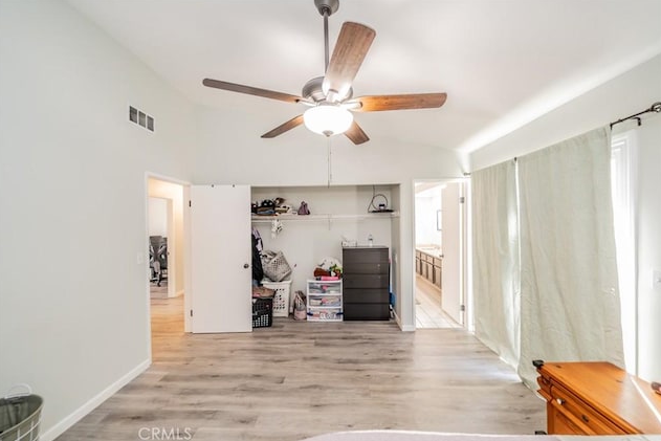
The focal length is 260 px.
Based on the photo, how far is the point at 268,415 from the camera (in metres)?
2.06

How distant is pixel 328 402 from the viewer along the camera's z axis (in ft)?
7.19

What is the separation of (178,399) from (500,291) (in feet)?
10.8

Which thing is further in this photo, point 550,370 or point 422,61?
point 422,61

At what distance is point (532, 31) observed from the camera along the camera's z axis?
1513 millimetres

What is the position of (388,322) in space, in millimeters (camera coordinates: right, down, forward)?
(855, 1507, 3940)

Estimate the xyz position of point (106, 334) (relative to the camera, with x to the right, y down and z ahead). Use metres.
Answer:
(-1.95, 0.99, 2.30)

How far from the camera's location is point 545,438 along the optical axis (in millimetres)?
997

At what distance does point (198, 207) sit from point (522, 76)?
3.76m

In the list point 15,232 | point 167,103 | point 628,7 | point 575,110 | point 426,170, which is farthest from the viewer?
point 426,170

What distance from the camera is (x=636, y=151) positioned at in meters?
1.58

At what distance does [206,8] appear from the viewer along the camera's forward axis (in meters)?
1.82

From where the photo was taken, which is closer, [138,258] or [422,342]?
[138,258]

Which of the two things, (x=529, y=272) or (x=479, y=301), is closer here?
(x=529, y=272)

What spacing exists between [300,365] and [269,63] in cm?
295

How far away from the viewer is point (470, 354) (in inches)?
118

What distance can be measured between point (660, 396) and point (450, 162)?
298 cm

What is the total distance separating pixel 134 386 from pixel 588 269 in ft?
12.7

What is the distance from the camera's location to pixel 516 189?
103 inches

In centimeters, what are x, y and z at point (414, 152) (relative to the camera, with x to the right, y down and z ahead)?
(119, -97, 376)

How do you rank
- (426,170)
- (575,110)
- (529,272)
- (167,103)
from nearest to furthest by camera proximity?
(575,110) < (529,272) < (167,103) < (426,170)

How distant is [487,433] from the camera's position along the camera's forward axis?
1865 mm

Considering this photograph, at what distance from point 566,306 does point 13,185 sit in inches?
152
